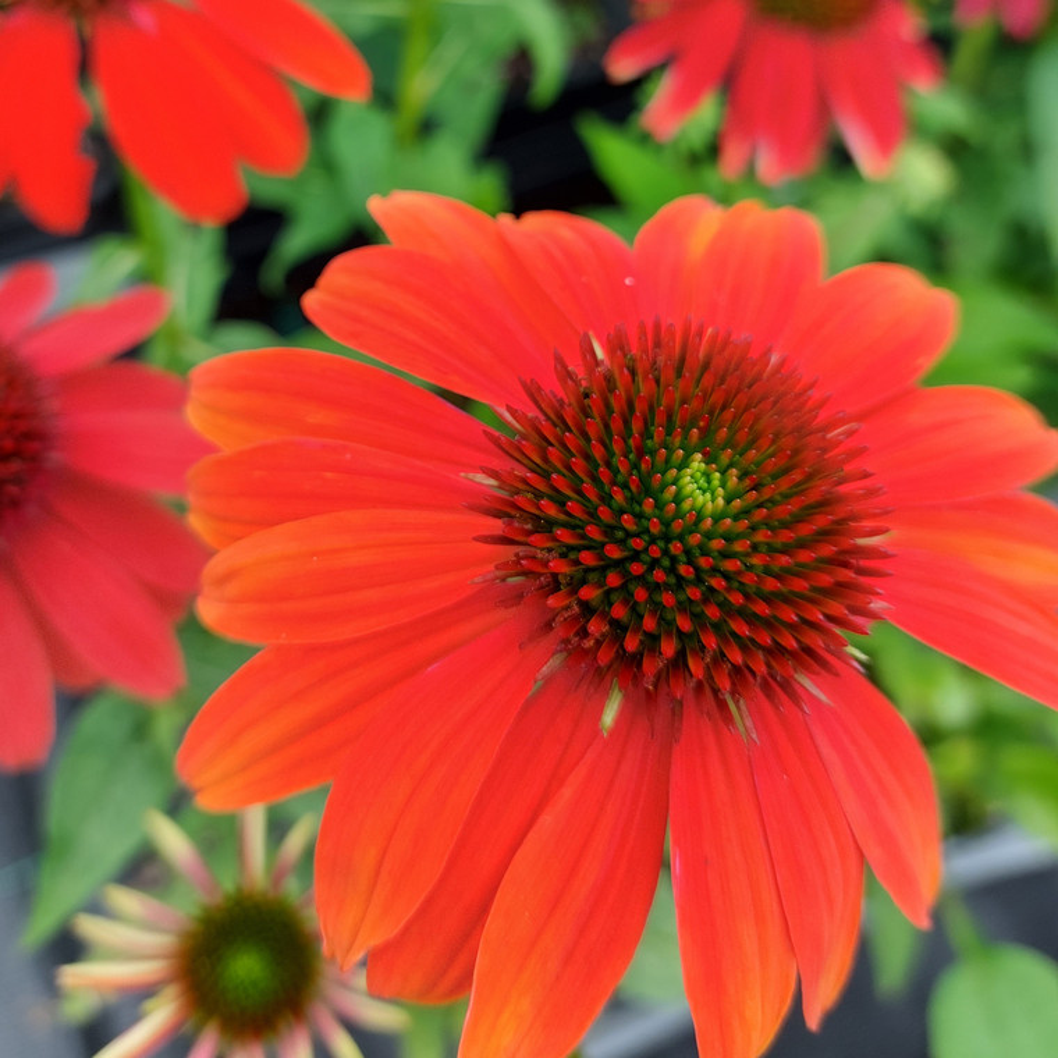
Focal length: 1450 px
Question: Taking depth into account, what's the distance between the spot at x=263, y=110 and the white-tipped petal at x=116, y=975?
[A] 10.1 centimetres [B] 5.5 centimetres
Answer: [A]

Question: I'm wondering how far the echinacea flower at x=226, y=958 is from the green cone center at x=251, y=965.
Answer: 0.3 centimetres.

Question: How much distance separates the camera from the green leaf at x=99, y=805?
[A] 32.5 centimetres [B] 18.5 centimetres [C] 10.5 centimetres
Answer: [B]

